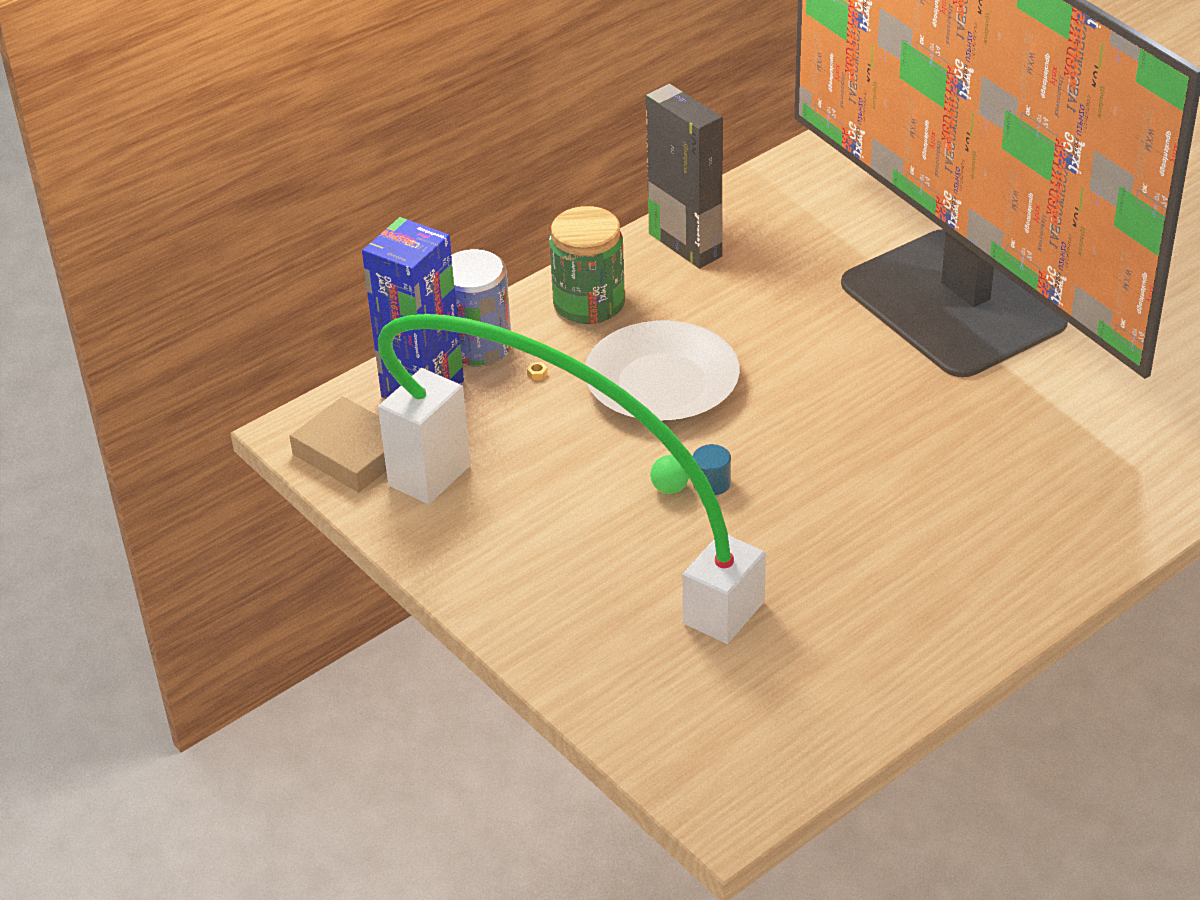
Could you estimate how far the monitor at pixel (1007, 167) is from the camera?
2.27 m
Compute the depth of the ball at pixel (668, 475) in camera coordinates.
2.22 m
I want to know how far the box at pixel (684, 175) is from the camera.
2.46 m
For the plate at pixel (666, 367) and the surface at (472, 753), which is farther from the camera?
The surface at (472, 753)
